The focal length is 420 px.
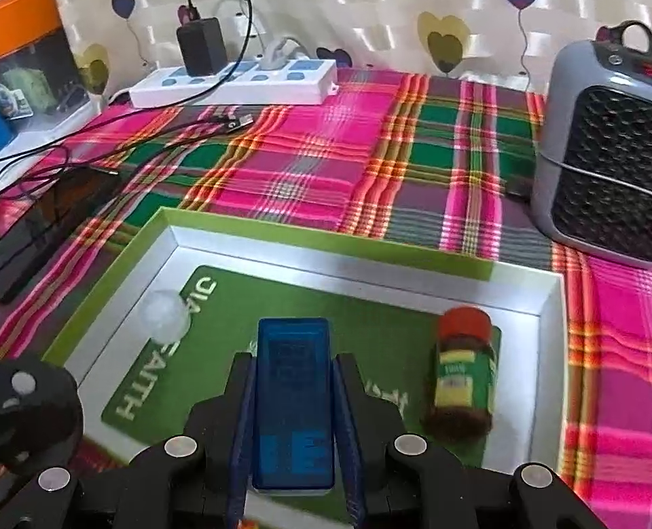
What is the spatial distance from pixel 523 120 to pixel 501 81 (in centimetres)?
8.5

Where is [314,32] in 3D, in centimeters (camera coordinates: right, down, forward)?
(-0.9, -28.0, 45.0)

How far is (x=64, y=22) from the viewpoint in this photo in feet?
1.29

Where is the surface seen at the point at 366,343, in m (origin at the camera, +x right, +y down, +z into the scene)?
(0.021, 0.040, 0.211)

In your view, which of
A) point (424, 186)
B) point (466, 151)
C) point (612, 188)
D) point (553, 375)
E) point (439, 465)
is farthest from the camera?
point (466, 151)

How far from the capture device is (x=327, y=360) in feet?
0.39

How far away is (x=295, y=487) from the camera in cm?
10.0

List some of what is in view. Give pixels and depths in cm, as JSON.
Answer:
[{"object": "tray", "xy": [551, 294], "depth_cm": 19.5}]

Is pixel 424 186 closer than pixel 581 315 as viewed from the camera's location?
No

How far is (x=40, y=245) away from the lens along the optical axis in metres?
0.28

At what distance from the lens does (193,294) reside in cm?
24.2

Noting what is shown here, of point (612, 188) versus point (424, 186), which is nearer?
point (612, 188)

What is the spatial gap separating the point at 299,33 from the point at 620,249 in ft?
1.39

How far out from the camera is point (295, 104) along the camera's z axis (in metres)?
0.41

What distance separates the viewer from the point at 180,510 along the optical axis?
6.3 centimetres

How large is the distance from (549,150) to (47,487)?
0.26 m

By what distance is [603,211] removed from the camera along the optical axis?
0.678 ft

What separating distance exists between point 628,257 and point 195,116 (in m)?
0.42
